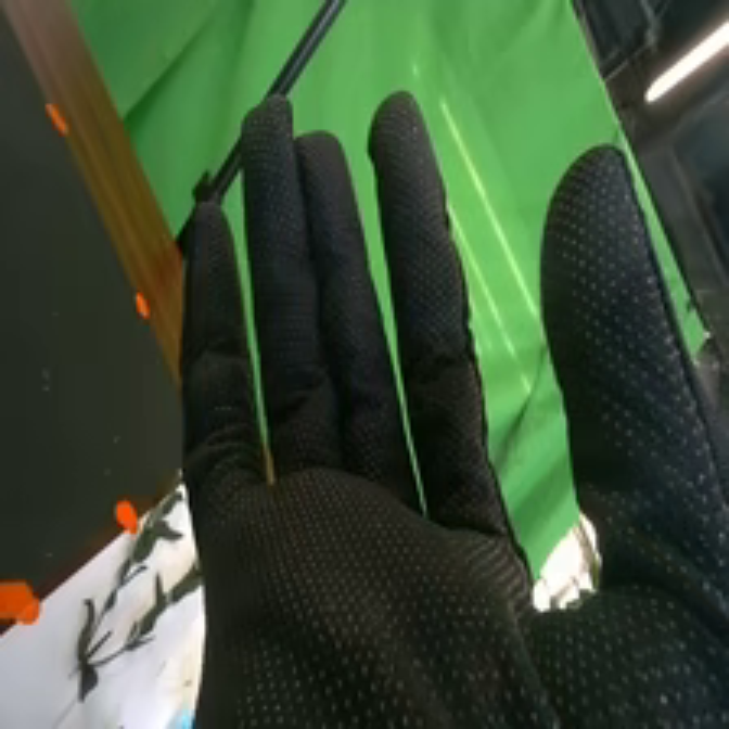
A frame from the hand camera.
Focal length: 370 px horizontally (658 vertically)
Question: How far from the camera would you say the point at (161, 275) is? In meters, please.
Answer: around 0.494 meters

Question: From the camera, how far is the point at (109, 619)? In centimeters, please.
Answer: around 25.7 centimeters

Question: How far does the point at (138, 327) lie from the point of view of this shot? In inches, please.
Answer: around 16.1 inches

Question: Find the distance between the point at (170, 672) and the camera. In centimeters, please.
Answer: around 28.1 centimeters

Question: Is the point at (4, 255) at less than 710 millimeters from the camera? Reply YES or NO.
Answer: YES

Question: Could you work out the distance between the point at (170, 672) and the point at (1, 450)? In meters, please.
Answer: around 0.141 meters

